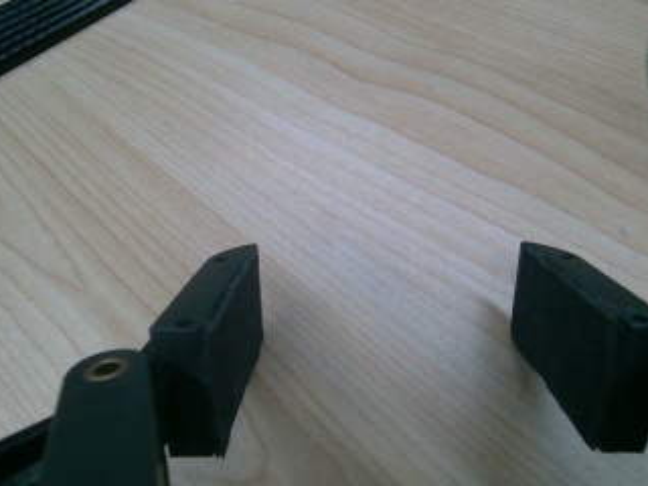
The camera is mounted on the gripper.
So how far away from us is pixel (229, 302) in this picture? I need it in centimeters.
7.2
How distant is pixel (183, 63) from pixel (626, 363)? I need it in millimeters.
160
